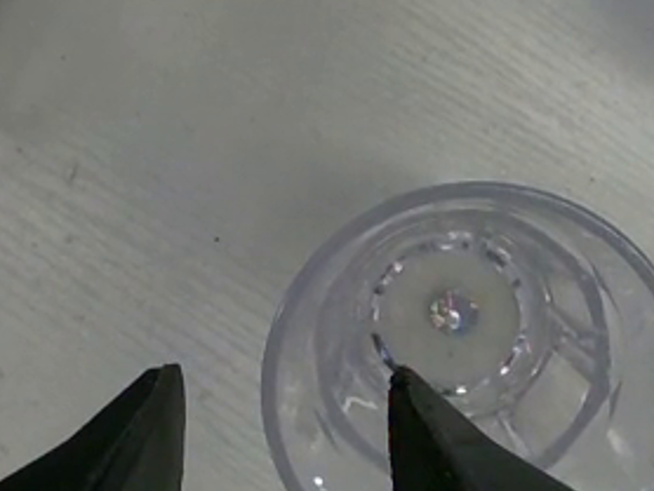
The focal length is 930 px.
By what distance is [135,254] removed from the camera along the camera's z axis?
10.78 inches

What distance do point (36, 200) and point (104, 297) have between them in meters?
0.035

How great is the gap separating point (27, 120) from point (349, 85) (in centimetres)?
9.6

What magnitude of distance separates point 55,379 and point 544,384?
0.146 meters

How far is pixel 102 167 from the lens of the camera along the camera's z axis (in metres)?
0.272

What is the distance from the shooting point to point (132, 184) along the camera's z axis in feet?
0.891

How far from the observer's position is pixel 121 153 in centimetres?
27.1

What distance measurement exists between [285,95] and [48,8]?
0.075 m

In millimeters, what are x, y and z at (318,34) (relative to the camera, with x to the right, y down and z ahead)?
(-3, -60, 264)

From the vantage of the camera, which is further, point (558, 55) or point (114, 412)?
point (558, 55)

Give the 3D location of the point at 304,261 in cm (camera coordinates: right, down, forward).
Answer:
(-0.7, 0.5, 27.0)

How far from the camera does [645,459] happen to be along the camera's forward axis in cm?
26.7

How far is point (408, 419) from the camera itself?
0.126m

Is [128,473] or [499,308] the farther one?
[499,308]

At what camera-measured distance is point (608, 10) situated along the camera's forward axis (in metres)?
0.257

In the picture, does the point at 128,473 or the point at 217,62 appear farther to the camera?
the point at 217,62

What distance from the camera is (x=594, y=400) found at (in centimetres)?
26.8

